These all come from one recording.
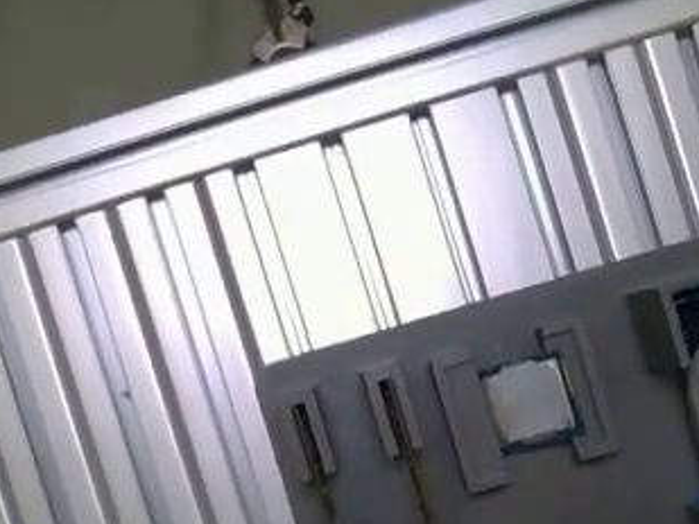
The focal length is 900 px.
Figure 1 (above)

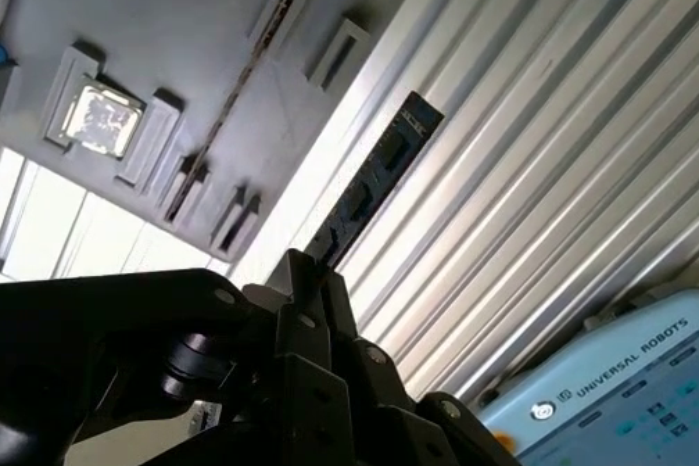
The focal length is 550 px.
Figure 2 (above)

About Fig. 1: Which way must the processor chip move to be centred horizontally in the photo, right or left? left
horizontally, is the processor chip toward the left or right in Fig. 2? left
